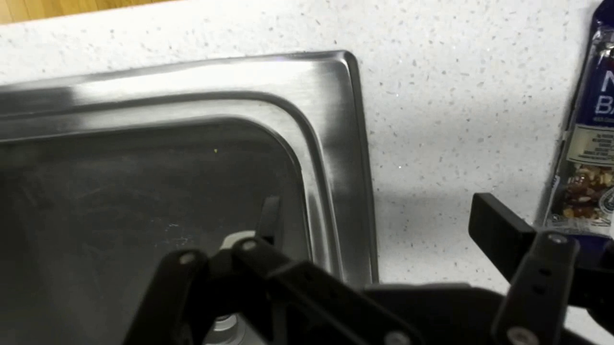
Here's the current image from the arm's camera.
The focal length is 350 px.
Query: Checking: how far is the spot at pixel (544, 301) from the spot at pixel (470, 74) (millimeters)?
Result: 167
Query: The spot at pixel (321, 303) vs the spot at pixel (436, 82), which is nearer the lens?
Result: spot at pixel (321, 303)
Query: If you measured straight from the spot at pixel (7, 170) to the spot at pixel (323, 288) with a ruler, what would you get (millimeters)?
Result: 323
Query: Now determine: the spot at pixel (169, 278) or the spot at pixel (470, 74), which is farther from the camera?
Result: spot at pixel (470, 74)
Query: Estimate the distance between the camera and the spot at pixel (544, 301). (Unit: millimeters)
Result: 83
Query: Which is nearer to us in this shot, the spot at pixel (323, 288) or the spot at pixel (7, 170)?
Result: spot at pixel (323, 288)
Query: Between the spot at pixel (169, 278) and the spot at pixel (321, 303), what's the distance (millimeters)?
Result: 45
